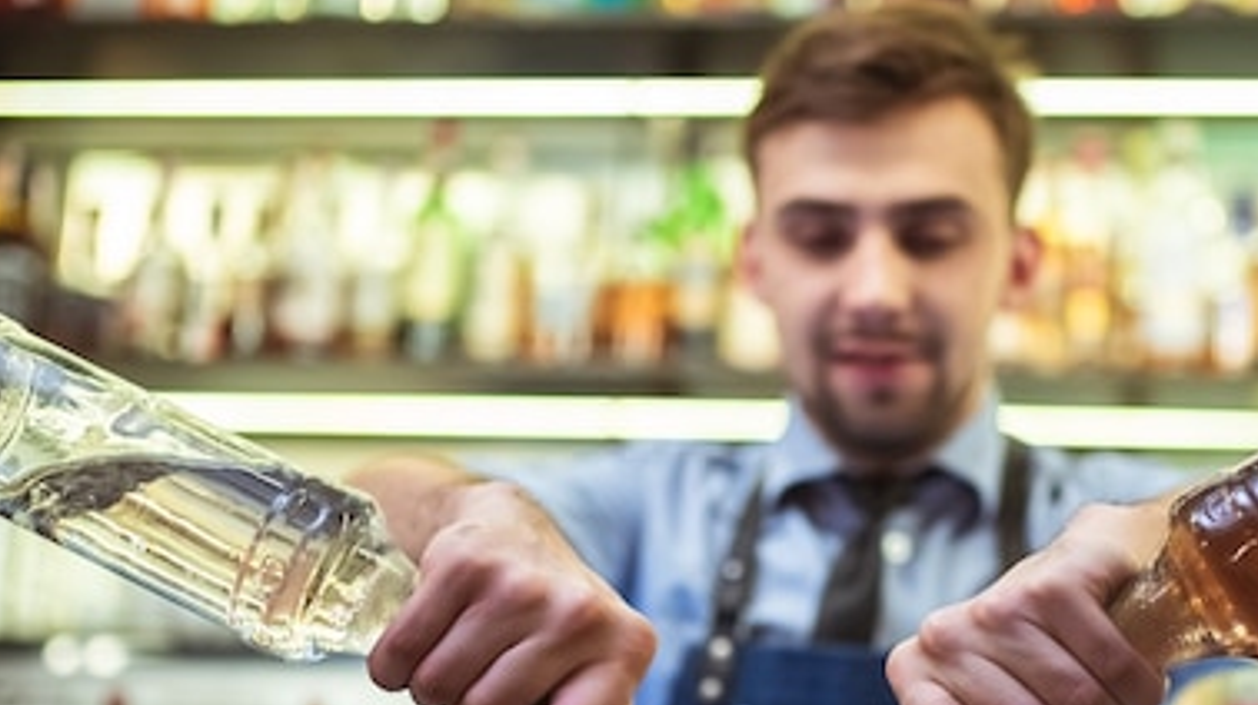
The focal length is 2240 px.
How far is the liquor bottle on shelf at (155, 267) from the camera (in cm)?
287.1
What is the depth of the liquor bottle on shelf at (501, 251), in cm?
282.2
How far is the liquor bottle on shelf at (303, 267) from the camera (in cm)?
284.2
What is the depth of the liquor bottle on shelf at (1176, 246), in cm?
276.6
